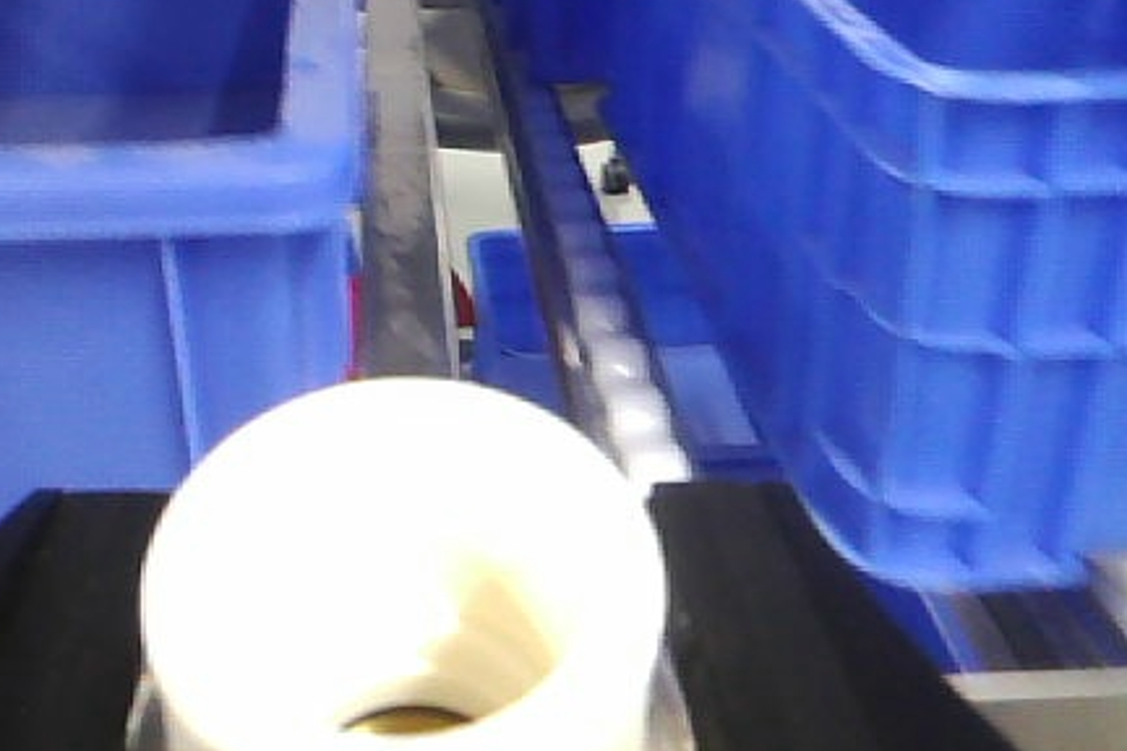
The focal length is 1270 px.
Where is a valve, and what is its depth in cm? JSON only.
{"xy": [397, 637], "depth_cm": 10.2}
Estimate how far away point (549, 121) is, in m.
0.692
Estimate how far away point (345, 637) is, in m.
0.100
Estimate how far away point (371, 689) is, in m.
0.102
